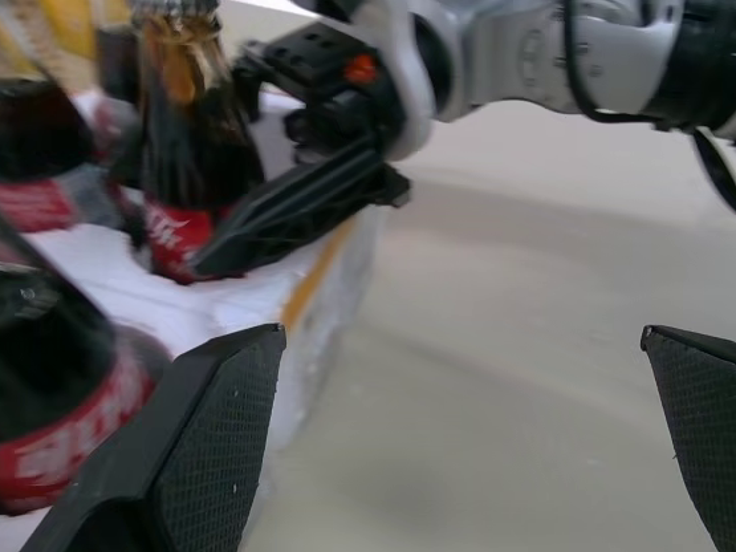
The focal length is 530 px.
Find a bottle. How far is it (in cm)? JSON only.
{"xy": [200, 154], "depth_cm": 18.3}
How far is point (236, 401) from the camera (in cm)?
7.7
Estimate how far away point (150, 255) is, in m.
0.204
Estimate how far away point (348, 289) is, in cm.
27.9
